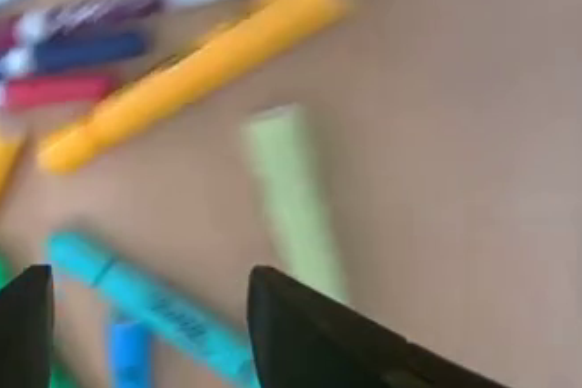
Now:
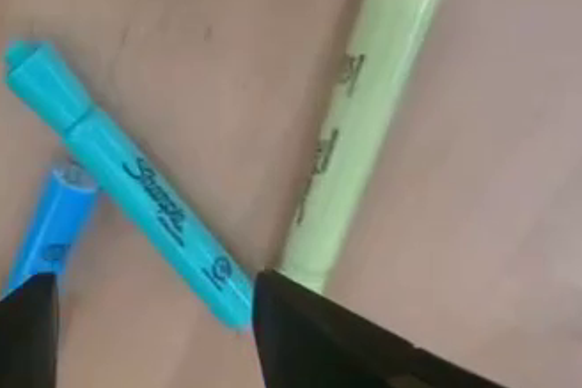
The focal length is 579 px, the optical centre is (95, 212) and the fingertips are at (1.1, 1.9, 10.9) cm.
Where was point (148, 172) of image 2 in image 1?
[163, 302]
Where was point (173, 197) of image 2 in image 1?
[191, 315]
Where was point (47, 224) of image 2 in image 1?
[112, 354]
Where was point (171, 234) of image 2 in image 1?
[194, 347]
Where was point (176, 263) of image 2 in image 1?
[213, 368]
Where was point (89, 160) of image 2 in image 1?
[117, 302]
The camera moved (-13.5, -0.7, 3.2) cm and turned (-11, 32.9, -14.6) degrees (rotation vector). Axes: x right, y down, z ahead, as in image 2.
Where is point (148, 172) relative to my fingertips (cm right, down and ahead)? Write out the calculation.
Same point in image 1: (163, 302)
Lens distortion: small
Without the rotation = (163, 302) rotated by (11, -32.9, 14.6) degrees = (-199, 161)
Disparity in x = -199 − 148 = -347 px
Pixels from centre = -199 − 95 = -294 px
Depth = (focal length × move right − pixels from centre × move ahead) ÷ disparity = (579 × (-13.5) − (-294) × 3.2) ÷ (-347) = (-7816.5 − (-940.8)) ÷ (-347) = -6875.7 ÷ (-347) = 19.8 cm
Right of the camera = (x − centre x) × depth ÷ focal length = (148 − 95) × 19.8 ÷ 579 = 1.8 cm
Down from the camera = (y − centre y) × depth ÷ focal length = (172 − 212) × 19.8 ÷ 579 = -1.4 cm
From the fingertips = (right, down, depth) − fingertips = (1.8, -1.4, 19.8) − (1.1, 1.9, 10.9) = (0.7, -3.3, 8.9) cm
If I closed now, would that point be between the fingertips? no
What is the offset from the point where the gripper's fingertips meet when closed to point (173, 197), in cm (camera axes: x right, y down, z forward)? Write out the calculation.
Same point in image 1: (191, 315)
Lens distortion: small
Without the rotation = (191, 315) rotated by (11, -32.9, 14.6) degrees = (-170, 181)
Disparity in x = -170 − 173 = -343 px
Pixels from centre = -170 − 95 = -265 px
Depth = (focal length × move right − pixels from centre × move ahead) ÷ disparity = (579 × (-13.5) − (-265) × 3.2) ÷ (-343) = (-7816.5 − (-848)) ÷ (-343) = -6968.5 ÷ (-343) = 20.3 cm
Right of the camera = (x − centre x) × depth ÷ focal length = (173 − 95) × 20.3 ÷ 579 = 2.7 cm
Down from the camera = (y − centre y) × depth ÷ focal length = (197 − 212) × 20.3 ÷ 579 = -0.5 cm
From the fingertips = (right, down, depth) − fingertips = (2.7, -0.5, 20.3) − (1.1, 1.9, 10.9) = (1.6, -2.4, 9.4) cm
If I closed now, would that point be between the fingertips? no
